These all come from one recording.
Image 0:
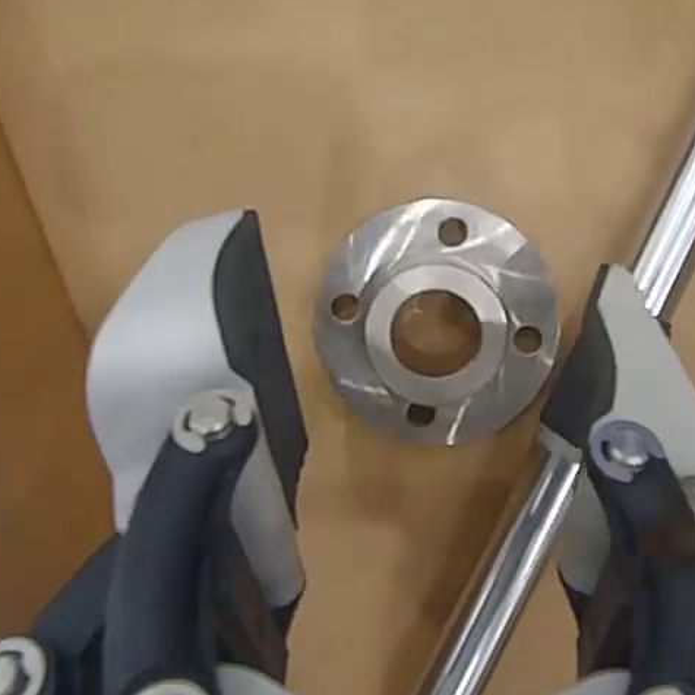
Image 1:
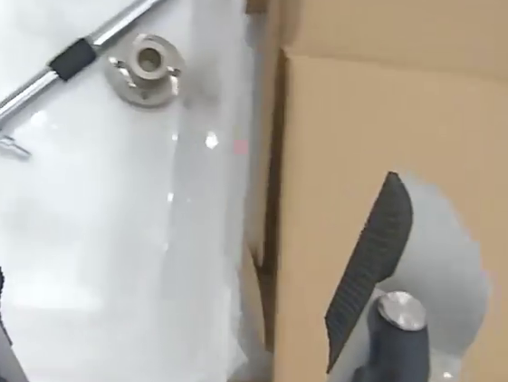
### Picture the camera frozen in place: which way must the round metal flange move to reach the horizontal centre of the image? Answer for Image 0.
left

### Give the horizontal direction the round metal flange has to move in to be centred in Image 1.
right

